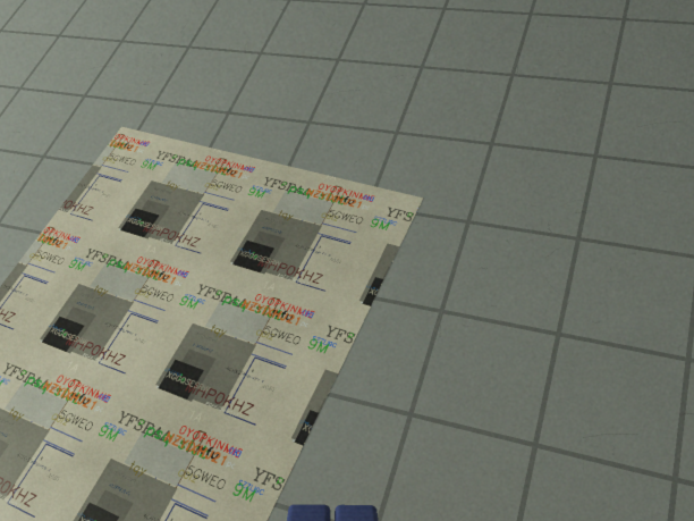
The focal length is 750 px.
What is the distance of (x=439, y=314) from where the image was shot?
0.367 meters

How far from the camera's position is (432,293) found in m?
0.375

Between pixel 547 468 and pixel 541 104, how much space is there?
0.214 metres

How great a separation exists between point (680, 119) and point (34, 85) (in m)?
0.421

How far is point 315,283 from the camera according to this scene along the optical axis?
390 millimetres

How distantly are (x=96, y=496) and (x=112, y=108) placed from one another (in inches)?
10.44

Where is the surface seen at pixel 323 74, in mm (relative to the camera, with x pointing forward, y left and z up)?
(481, 15, 119)

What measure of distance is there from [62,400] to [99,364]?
2.5 centimetres

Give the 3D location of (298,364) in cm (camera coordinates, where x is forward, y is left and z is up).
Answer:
(36.4, 2.4, -5.1)

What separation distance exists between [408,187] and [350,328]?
9.2cm

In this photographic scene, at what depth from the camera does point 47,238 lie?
44.1cm

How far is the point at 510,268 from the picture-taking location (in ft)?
1.231

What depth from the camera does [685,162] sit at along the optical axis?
393mm

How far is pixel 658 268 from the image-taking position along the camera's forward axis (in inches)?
14.22

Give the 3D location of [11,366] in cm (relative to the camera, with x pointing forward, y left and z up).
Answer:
(39.3, 17.8, -5.6)

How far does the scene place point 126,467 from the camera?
34.9 cm

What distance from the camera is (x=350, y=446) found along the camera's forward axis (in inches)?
13.23
